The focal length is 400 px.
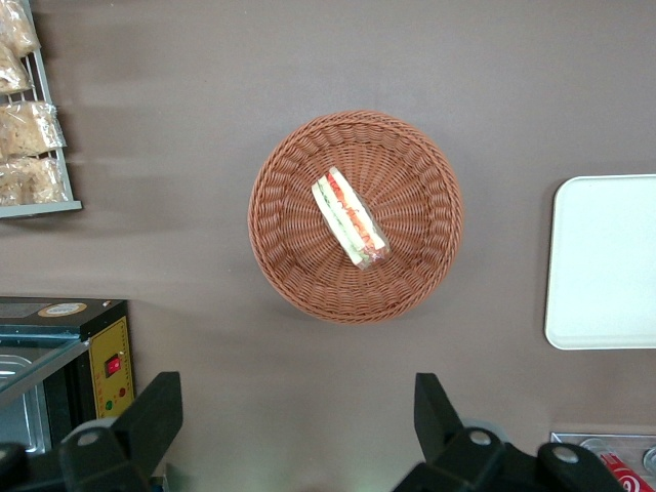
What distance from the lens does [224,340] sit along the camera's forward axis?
647 mm

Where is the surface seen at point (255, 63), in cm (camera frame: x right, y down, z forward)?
(-10.7, -26.8, 56.4)

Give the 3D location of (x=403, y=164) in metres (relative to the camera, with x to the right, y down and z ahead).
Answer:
(0.103, -0.124, 0.566)

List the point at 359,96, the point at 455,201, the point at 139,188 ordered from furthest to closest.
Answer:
the point at 139,188, the point at 359,96, the point at 455,201

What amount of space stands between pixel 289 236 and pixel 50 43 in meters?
0.441

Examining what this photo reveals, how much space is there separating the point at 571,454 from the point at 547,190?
22.37 inches

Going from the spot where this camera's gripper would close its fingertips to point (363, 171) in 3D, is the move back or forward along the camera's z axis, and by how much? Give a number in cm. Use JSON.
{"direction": "forward", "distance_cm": 40.0}

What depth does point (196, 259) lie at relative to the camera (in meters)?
0.623

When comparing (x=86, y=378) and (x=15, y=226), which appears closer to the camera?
(x=86, y=378)

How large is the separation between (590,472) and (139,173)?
0.641 meters

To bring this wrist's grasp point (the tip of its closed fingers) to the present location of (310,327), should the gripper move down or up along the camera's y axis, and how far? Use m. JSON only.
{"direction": "down", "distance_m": 0.069}

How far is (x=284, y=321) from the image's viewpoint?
0.636 meters

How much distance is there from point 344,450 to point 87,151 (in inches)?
24.94

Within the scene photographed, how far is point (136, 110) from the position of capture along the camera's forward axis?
583 mm

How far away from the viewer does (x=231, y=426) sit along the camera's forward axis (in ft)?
2.221

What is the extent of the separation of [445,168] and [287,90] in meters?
0.250

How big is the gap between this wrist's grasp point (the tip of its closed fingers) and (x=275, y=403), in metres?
0.547

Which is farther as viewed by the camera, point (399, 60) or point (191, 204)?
point (191, 204)

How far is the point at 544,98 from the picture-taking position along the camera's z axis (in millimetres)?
556

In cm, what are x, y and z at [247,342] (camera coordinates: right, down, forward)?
(-13.5, 14.9, 64.6)

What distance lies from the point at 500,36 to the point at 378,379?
1.769 feet

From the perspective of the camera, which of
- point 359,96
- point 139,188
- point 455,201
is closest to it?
point 455,201

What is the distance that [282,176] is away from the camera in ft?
1.850

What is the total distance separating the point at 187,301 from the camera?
63.7 cm

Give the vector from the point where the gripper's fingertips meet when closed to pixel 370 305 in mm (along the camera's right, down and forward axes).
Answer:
(71, 28, 424)

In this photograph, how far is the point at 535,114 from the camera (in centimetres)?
56.0
